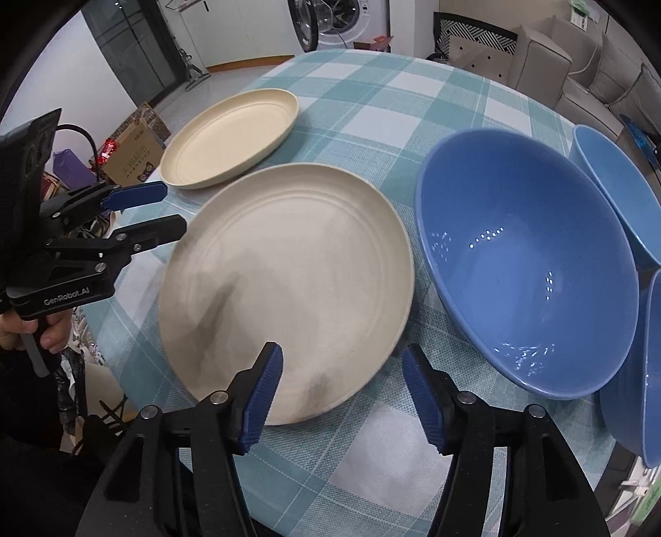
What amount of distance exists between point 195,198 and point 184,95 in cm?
230.6

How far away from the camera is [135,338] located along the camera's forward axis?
0.638 ft

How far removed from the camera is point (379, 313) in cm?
16.0

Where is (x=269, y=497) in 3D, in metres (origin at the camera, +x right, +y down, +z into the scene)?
(-0.057, 0.163, 0.138)

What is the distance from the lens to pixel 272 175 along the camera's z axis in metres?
0.202

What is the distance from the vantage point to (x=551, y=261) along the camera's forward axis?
150 mm

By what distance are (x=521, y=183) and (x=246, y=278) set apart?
0.750ft

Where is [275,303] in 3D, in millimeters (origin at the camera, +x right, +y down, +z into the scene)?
(-49, 13, 182)

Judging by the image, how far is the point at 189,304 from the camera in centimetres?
18.4

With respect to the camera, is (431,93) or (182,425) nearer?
(182,425)

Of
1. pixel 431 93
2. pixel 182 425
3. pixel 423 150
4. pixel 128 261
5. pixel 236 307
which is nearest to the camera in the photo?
pixel 182 425

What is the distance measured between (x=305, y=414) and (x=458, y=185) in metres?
0.168

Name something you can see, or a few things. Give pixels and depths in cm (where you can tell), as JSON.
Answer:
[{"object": "cardboard box", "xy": [132, 152]}, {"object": "large off-white plate", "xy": [298, 269], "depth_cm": 19.0}, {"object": "cream plate", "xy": [235, 132], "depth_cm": 27.5}]

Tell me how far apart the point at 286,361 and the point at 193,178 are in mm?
254

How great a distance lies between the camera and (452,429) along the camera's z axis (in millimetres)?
64

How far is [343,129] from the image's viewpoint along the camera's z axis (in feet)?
0.840

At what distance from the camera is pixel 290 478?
0.472 feet

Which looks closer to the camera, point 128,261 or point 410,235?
point 128,261
